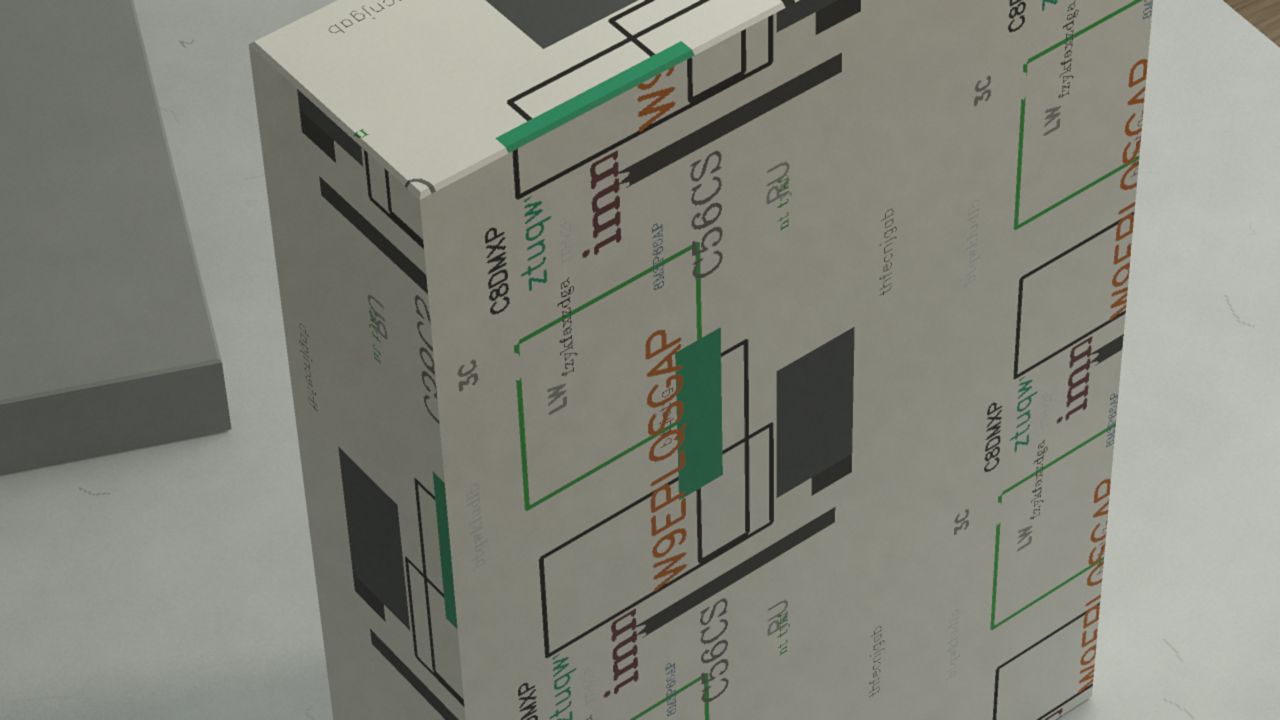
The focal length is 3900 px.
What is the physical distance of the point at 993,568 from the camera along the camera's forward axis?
0.847m

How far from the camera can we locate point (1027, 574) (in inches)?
33.78

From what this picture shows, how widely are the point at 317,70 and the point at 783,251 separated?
10.2cm

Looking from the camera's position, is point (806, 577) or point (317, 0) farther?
point (317, 0)

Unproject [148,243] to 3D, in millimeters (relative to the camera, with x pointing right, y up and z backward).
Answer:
(-125, 30, -991)

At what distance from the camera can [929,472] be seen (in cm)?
80.8

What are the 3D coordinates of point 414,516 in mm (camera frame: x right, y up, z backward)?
(-42, -29, -725)

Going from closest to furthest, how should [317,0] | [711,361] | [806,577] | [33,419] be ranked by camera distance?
[711,361] → [806,577] → [33,419] → [317,0]

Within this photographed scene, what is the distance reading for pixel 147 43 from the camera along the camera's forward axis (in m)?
1.086

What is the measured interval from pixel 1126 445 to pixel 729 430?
238 millimetres

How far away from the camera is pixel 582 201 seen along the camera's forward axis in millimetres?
684

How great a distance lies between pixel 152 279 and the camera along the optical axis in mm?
982

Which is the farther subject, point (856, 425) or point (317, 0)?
point (317, 0)

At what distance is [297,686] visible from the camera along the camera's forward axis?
0.919 m

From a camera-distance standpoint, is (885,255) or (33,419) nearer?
(885,255)

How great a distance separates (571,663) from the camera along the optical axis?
0.764 meters

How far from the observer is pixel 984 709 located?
0.880 m

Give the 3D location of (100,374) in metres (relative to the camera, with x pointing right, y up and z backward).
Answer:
(-0.133, -0.004, -0.958)

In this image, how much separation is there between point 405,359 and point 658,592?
0.100 metres

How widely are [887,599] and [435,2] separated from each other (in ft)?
0.649

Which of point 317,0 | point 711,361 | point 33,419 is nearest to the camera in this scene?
point 711,361

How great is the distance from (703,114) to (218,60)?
41.1 cm

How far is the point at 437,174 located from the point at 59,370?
0.321 meters
